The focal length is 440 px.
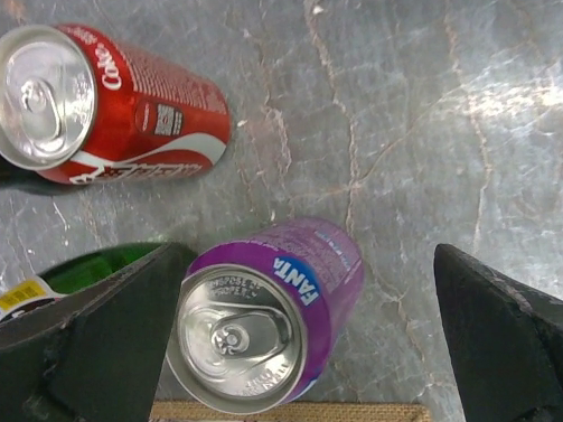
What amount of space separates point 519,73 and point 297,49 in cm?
12.3

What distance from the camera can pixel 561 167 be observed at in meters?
0.215

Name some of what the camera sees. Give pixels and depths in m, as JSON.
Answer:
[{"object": "upright purple Fanta can", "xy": [255, 326], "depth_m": 0.151}, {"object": "green bottle", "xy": [105, 263], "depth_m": 0.222}, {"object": "red Coca-Cola can", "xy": [94, 102], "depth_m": 0.164}, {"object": "table", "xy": [451, 97], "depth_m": 0.229}]

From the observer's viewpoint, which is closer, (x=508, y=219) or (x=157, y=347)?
(x=157, y=347)

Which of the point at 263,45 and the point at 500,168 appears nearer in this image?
the point at 500,168

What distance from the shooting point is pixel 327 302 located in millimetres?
162

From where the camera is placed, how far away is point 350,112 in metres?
0.246

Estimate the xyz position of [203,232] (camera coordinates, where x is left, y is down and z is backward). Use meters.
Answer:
(0.049, 0.013, -0.282)

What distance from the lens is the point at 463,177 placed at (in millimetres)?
231

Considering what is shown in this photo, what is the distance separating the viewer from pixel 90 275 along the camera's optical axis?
0.207 meters

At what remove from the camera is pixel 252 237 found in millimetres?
172

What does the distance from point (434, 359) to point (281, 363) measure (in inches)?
5.17

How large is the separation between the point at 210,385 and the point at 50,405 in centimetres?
8.7

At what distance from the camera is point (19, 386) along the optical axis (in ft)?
0.233

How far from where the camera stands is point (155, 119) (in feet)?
0.623

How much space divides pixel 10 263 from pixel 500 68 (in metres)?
0.351

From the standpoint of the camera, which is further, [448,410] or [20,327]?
[448,410]

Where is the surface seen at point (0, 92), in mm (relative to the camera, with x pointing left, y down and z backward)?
(108, -46, -174)
